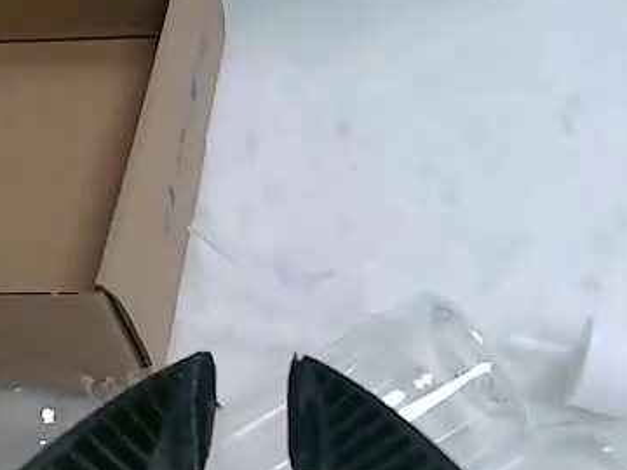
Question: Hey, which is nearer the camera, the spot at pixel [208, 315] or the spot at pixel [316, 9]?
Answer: spot at pixel [208, 315]

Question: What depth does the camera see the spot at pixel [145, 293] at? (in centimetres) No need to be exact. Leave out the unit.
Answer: 21

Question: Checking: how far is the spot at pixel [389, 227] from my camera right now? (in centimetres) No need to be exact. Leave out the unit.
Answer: 26

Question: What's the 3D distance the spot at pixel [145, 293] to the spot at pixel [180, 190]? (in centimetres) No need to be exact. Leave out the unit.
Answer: 5

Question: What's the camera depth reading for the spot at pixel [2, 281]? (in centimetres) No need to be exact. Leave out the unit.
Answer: 26

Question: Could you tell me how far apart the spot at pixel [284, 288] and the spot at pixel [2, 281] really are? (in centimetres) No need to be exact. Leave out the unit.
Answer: 10

